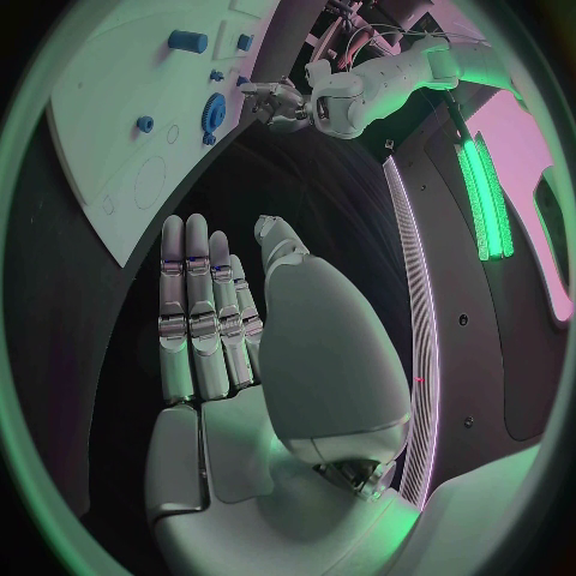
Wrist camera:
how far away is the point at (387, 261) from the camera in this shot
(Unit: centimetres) It's about 118 centimetres away.
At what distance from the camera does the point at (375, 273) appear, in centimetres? Looks like 101 centimetres.
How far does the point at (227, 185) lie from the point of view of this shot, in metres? The camera is 0.61 metres from the point at (227, 185).
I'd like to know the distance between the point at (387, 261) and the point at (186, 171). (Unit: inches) Somewhere around 55 inches.
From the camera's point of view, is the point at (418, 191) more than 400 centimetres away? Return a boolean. false
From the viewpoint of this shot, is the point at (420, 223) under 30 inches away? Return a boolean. false
